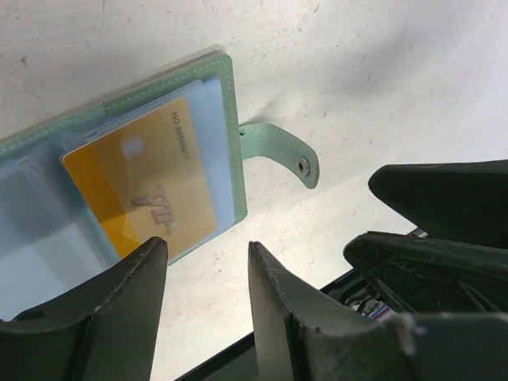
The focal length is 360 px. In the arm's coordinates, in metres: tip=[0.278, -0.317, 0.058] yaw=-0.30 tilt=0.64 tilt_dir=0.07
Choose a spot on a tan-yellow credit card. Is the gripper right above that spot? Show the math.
Tan-yellow credit card: at (137, 172)
Spot straight below the gripper: (164, 202)
Gap right in the image ~ -0.011 m
Gap up in the image ~ 0.022 m
Image right, in the arm's axes = (cos(yaw), sin(yaw)) = (cos(-0.30), sin(-0.30)) = (0.955, -0.296)
Image up, in the arm's axes = (-sin(yaw), cos(yaw)) = (0.296, 0.955)
Move = gap right * image right + gap up * image up = -0.011 * (0.955, -0.296) + 0.022 * (0.296, 0.955) = (-0.004, 0.024) m
Target = tip + move = (0.278, -0.317) + (-0.004, 0.024) = (0.274, -0.293) m
Distance to move = sqrt((-0.004)**2 + 0.024**2) = 0.024 m
Lined up (within 0.02 m)? 0.024 >= 0.02, so no
